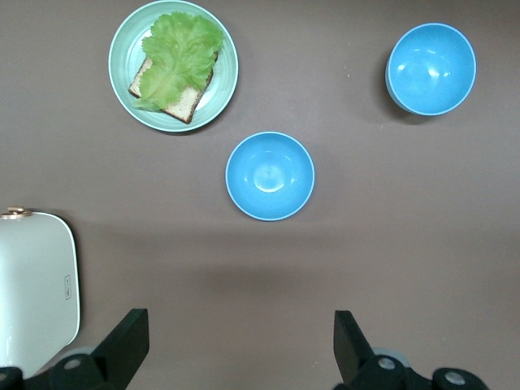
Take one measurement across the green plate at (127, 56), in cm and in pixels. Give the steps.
Real size ~ 20.0 cm
Opposite edges: (108, 66), (237, 66)
Apparent size = 237 - 108 = 129 px
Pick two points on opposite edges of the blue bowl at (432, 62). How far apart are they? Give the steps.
Real size ~ 13.4 cm
Opposite edges: (392, 50), (470, 89)
Apparent size = sqrt((470 - 392)**2 + (89 - 50)**2) = 87 px
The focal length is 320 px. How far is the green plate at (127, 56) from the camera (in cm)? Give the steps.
Depth = focal length * real size / apparent size = 320 * 20.0 / 129 = 49.6 cm
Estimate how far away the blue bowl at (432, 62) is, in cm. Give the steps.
Depth = focal length * real size / apparent size = 320 * 13.4 / 87 = 49.3 cm
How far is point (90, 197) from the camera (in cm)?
52.6
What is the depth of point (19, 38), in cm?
49.8
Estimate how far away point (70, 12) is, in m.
0.50
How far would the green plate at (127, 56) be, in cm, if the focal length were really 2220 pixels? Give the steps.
Depth = focal length * real size / apparent size = 2220 * 20.0 / 129 = 344.2 cm
